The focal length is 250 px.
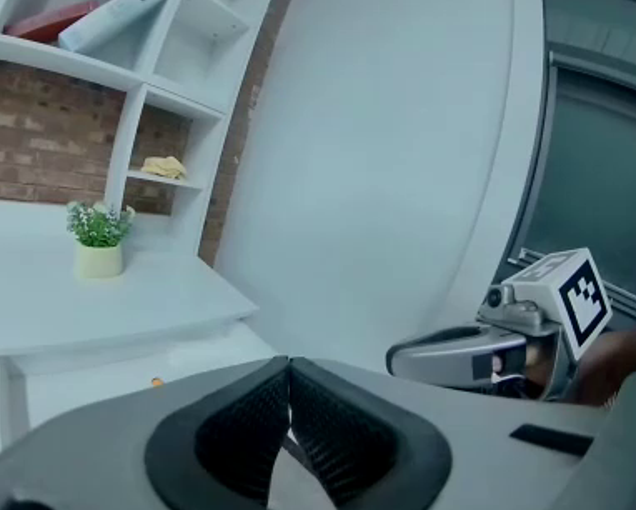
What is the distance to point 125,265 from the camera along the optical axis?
587mm

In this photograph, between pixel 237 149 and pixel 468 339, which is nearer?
pixel 468 339

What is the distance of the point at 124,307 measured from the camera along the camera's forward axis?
1.453ft

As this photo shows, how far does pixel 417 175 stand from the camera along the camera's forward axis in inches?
28.48

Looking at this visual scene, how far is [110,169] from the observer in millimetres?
638

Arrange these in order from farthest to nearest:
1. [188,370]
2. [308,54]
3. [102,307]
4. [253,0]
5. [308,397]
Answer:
1. [308,54]
2. [253,0]
3. [188,370]
4. [102,307]
5. [308,397]

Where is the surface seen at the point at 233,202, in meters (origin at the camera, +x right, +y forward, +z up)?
(-0.427, 1.214, 0.267)

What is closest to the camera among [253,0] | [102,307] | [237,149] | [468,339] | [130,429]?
[130,429]

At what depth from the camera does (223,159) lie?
3.629 feet

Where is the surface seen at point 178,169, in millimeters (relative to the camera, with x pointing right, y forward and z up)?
(-431, 682, 266)

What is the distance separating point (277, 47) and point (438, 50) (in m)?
0.824

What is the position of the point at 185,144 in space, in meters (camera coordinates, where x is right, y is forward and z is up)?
(-0.562, 0.922, 0.474)

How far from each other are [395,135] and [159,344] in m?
0.900

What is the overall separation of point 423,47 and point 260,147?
2.609ft

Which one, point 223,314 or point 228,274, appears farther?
point 228,274

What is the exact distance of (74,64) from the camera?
34.7 cm

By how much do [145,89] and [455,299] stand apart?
102.7 centimetres

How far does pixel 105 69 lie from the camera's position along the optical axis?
393 millimetres

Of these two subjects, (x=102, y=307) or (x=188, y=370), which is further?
(x=188, y=370)

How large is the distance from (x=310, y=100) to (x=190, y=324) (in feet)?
3.083

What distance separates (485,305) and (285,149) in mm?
983

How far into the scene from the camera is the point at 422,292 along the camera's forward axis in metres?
0.726

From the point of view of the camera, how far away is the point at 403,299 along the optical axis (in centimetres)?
75.9
